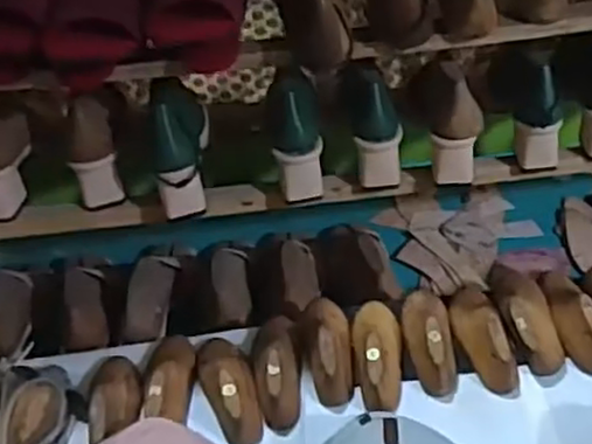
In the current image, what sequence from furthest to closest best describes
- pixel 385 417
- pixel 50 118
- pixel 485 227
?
pixel 485 227, pixel 50 118, pixel 385 417

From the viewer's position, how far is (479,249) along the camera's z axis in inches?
46.60

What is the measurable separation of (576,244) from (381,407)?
50.3 centimetres

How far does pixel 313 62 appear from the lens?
2.494 feet

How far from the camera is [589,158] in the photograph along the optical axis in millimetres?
925

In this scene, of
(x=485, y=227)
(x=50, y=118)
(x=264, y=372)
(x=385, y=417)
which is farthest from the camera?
(x=485, y=227)

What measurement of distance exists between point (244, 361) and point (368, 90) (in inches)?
12.87

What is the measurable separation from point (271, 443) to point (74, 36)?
0.437 m

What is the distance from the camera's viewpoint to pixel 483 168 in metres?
0.942

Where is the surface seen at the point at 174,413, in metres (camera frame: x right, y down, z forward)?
(-0.122, 0.193, 0.842)

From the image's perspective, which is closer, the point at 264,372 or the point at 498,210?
the point at 264,372

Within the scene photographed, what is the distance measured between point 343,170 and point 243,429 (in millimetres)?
389

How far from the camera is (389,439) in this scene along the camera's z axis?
0.737 m

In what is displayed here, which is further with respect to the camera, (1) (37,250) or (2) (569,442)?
(1) (37,250)

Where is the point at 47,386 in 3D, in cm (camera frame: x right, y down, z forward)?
(-24.7, 16.2, 83.8)

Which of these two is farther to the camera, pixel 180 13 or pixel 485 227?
pixel 485 227

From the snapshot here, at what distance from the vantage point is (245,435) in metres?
0.816

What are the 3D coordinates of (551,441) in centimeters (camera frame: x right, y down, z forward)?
(25.0, 21.4, 76.9)

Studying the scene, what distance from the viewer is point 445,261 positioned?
1.164m

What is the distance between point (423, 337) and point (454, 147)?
0.214 m

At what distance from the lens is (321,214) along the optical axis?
1.254 metres

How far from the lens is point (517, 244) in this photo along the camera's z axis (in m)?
1.181

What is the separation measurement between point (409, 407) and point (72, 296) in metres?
0.475
